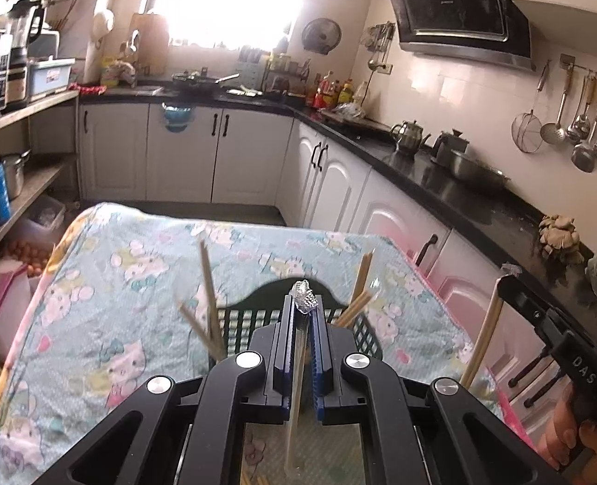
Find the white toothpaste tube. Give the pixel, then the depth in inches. I don't see the white toothpaste tube anywhere in the frame.
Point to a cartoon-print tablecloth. [125, 276]
